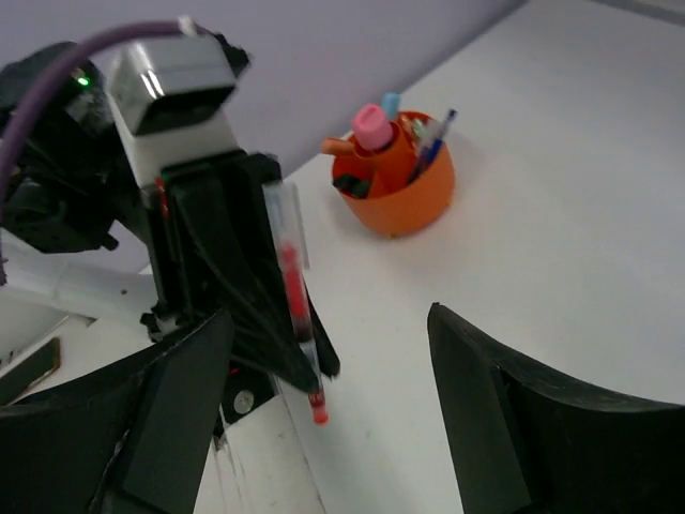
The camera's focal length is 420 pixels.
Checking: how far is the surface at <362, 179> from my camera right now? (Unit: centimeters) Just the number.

54.0

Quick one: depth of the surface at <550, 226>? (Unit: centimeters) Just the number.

48.1

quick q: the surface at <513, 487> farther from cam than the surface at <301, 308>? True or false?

false

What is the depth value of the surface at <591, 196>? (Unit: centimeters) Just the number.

47.8

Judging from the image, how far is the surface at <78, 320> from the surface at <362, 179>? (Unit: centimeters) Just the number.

63.1

